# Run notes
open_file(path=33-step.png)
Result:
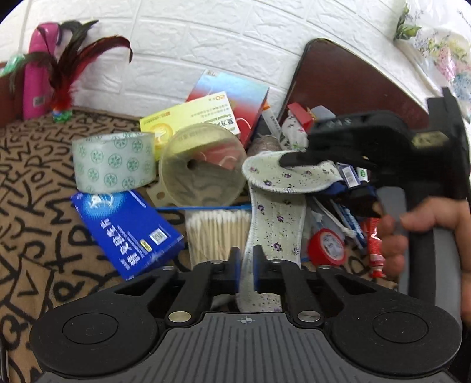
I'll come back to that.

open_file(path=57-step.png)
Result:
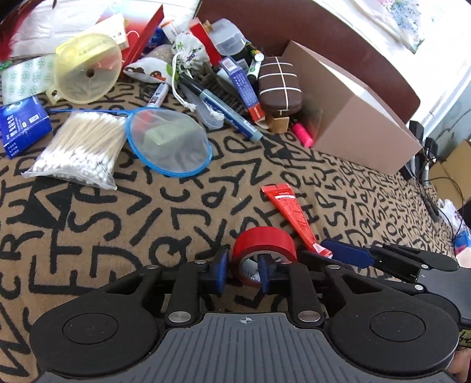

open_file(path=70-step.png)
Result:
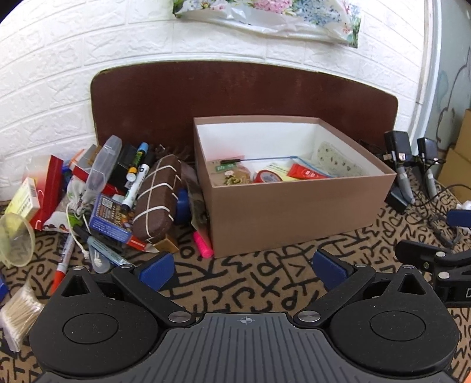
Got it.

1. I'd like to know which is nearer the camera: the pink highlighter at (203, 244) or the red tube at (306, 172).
The pink highlighter.
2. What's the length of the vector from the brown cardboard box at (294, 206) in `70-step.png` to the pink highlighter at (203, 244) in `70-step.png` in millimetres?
Approx. 133mm.
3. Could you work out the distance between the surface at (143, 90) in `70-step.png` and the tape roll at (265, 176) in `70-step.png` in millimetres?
Approx. 292mm.
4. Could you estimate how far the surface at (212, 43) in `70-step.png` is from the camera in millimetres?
Approx. 365mm.
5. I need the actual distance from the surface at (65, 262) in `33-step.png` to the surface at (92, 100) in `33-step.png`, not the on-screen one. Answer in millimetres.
Approx. 373mm.
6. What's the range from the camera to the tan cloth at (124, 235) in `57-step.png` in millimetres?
Approx. 142mm.
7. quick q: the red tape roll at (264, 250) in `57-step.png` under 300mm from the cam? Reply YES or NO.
YES.
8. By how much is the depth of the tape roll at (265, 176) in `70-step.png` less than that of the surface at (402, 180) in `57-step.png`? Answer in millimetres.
137mm.
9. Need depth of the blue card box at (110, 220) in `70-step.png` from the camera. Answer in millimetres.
Approx. 252mm.
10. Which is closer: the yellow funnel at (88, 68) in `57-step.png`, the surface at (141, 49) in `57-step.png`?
The yellow funnel at (88, 68) in `57-step.png`.
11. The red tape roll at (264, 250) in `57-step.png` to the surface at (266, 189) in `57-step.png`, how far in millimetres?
Approx. 107mm.
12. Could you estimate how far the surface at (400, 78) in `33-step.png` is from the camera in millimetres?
Approx. 364mm.
